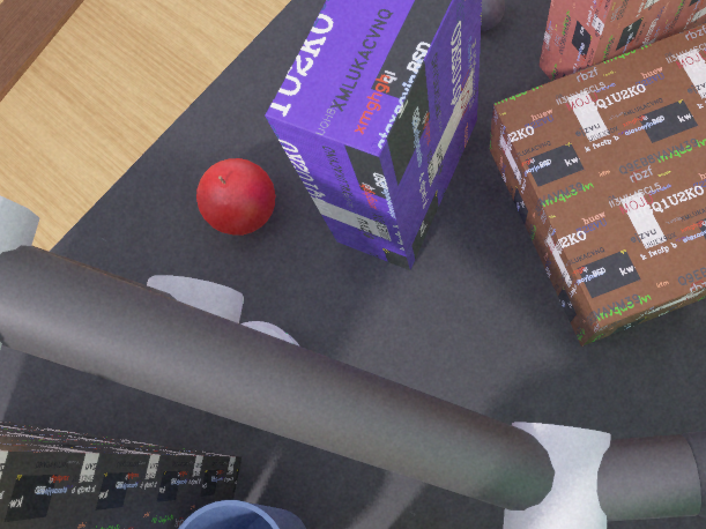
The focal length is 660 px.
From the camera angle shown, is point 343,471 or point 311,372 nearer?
point 311,372

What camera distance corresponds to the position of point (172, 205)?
594 mm

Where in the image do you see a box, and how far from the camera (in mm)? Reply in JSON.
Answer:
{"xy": [663, 179], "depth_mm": 451}

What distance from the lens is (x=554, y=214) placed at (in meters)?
0.457

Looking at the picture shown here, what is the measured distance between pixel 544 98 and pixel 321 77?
0.204 metres

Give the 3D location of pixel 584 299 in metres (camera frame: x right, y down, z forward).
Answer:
(0.160, 0.024, 0.444)

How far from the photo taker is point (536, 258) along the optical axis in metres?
0.528

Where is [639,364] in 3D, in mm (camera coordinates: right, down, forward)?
(220, 77, 491)

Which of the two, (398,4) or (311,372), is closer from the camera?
(311,372)

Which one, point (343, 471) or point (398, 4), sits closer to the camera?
point (398, 4)

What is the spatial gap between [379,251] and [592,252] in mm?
165

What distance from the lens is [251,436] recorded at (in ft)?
1.720

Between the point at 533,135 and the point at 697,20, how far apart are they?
19.5 centimetres

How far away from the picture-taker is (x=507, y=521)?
13.85 inches

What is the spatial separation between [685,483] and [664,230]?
18.3cm

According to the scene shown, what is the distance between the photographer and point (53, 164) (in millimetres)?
1396

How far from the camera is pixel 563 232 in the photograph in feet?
1.482

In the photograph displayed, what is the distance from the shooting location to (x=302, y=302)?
1.802 ft
